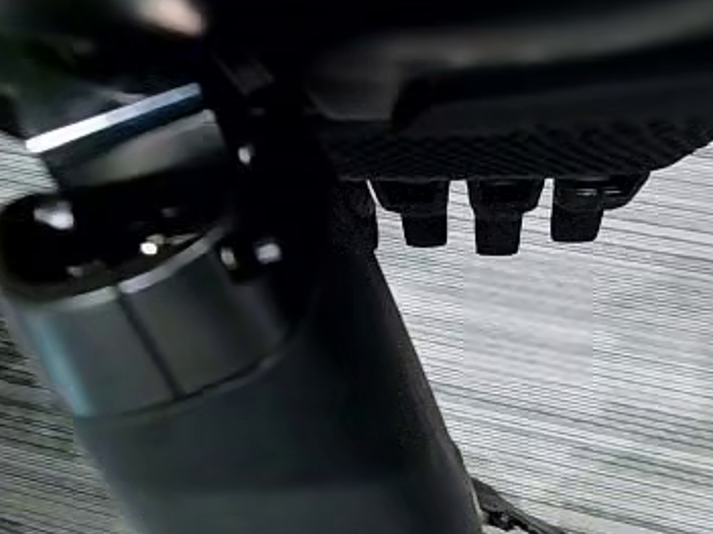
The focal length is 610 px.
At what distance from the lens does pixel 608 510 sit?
548 millimetres

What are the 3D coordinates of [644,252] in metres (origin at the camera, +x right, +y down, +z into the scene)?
(0.302, -0.018, 0.616)

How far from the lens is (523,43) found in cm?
5.5

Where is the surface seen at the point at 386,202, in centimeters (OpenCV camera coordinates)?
(0.6, -1.2, 11.8)

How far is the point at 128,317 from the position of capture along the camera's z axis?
4.8cm

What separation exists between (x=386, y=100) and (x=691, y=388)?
0.616 meters

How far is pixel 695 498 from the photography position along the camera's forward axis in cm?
53.1

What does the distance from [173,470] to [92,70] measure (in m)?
0.034

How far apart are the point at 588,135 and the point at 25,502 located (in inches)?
31.06

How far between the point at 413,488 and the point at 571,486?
57.7 centimetres

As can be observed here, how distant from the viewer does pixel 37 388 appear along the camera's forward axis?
740 mm

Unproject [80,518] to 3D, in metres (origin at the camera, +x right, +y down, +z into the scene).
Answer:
(-0.294, 0.272, 0.682)

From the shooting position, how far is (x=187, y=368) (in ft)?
0.163

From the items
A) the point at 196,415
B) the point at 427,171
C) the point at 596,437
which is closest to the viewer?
the point at 196,415

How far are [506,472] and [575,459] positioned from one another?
71 millimetres

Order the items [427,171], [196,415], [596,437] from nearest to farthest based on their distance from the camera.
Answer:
[196,415]
[427,171]
[596,437]

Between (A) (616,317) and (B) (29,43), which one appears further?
(A) (616,317)

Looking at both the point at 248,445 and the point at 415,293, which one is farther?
the point at 415,293

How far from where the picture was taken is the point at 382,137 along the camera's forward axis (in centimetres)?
6.8

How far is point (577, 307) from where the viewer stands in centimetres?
61.7

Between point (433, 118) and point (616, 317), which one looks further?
point (616, 317)

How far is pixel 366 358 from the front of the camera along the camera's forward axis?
0.058 m

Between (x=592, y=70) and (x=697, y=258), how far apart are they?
2.093ft
